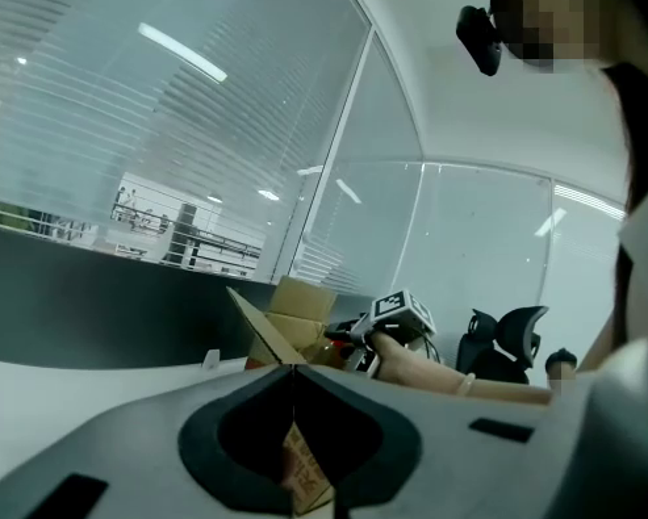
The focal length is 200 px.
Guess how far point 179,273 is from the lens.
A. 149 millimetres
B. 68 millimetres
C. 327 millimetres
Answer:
C
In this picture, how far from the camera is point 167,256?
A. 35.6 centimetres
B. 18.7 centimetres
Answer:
A
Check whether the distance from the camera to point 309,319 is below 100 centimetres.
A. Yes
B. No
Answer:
A
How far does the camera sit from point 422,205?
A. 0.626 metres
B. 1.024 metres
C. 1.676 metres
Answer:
C
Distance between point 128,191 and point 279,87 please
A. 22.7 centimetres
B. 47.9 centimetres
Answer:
B
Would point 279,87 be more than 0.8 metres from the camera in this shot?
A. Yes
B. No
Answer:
B
